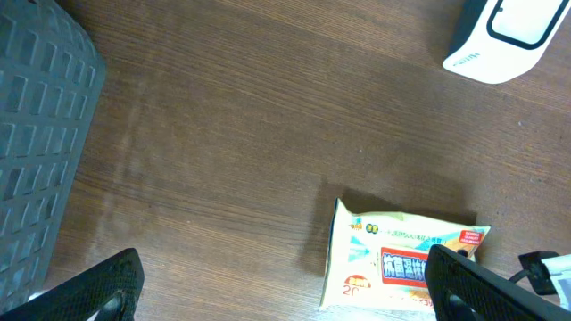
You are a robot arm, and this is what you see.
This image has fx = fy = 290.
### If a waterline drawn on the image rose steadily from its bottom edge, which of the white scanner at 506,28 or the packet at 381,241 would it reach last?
the white scanner

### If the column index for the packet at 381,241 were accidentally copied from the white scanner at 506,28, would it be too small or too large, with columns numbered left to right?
too large

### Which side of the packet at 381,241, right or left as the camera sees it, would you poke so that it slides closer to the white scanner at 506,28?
left

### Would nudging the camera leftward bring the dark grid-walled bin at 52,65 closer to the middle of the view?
yes

